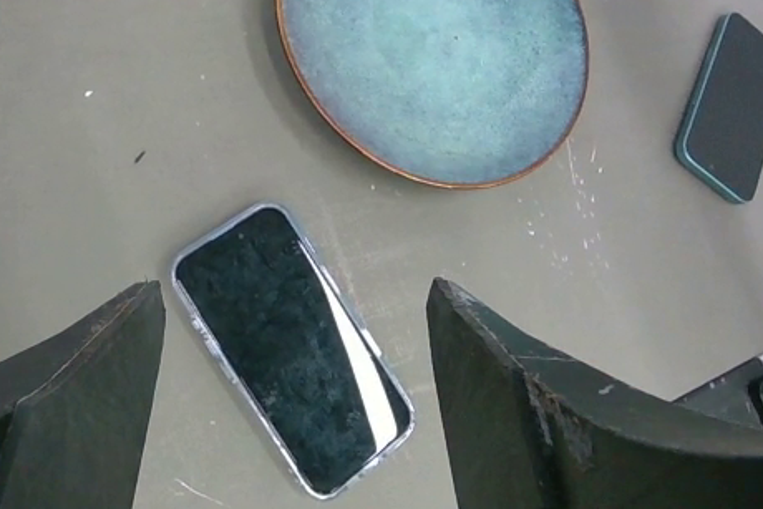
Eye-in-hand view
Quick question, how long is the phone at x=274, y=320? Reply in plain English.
I'd put the phone at x=274, y=320 at 0.152 metres.
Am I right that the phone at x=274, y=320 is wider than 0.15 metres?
Nope.
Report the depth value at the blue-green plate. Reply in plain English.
The blue-green plate sits about 0.415 metres away.
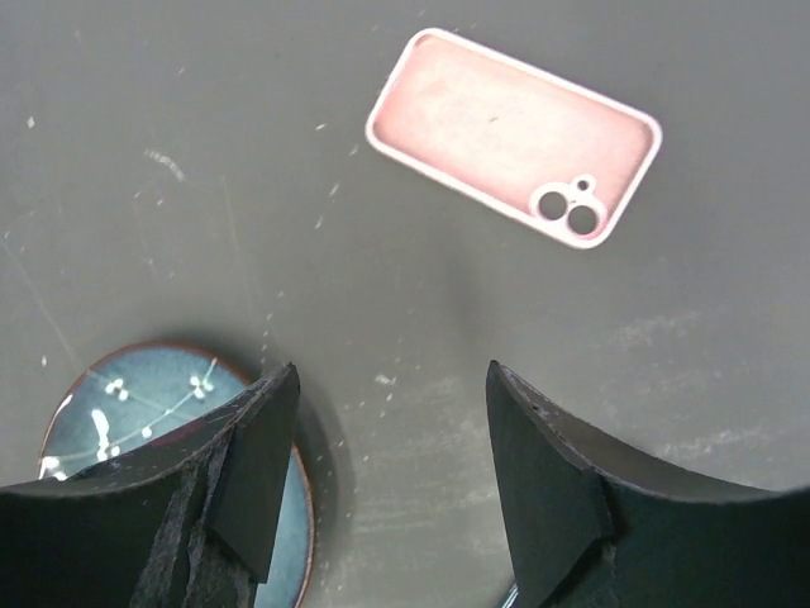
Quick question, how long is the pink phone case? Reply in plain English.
I'd put the pink phone case at 0.156 metres.
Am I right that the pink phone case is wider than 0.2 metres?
Nope.
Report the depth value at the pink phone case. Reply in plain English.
The pink phone case sits about 0.273 metres away.
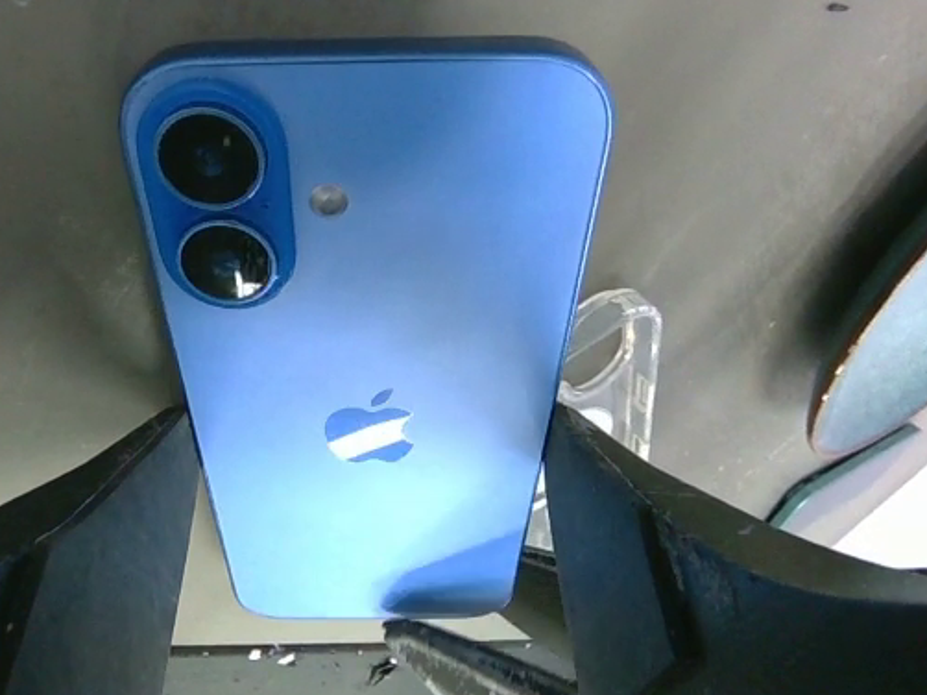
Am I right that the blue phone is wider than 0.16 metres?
Nope.
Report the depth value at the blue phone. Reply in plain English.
The blue phone sits about 0.108 metres away.
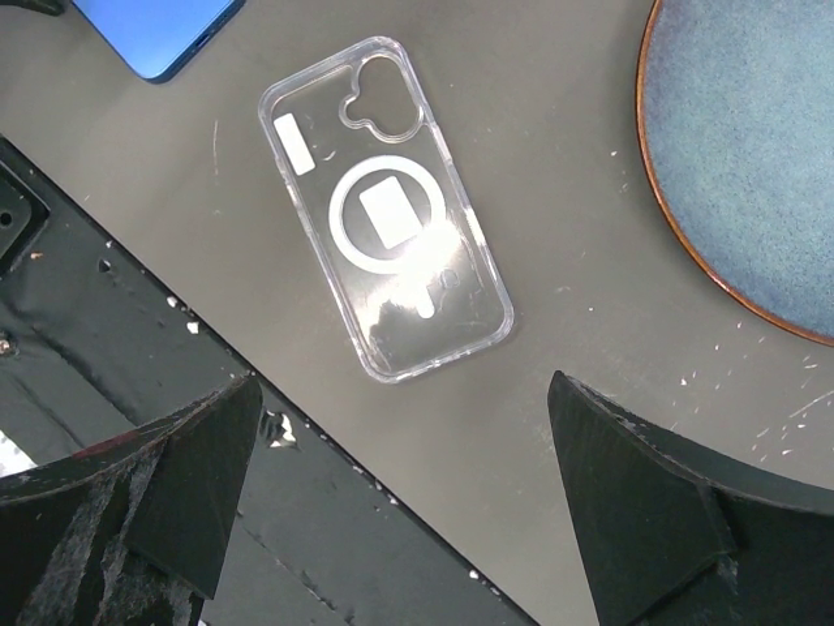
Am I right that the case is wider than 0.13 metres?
Nope.
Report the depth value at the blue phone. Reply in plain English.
The blue phone sits about 0.246 metres away.
